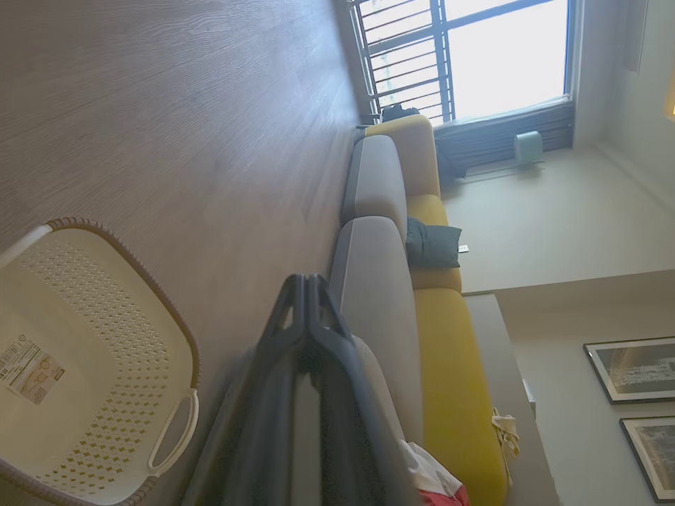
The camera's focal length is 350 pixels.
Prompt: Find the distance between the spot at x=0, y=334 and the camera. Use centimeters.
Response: About 37.5 cm.

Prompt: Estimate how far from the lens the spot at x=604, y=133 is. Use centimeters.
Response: Somewhere near 330.2 cm.

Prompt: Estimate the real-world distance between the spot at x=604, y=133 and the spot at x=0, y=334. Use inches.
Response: ~169.8 in

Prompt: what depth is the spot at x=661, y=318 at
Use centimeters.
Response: 224.8 cm, roughly.

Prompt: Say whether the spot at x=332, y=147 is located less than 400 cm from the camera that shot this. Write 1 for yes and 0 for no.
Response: 1

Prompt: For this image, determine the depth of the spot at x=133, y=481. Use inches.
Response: 15.3 in from the camera.

